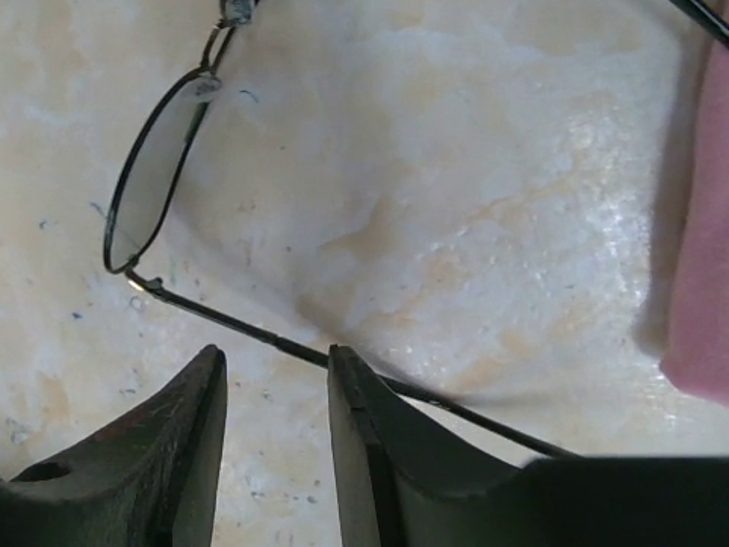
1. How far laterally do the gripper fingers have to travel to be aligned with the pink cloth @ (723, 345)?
Probably 10.9cm right.
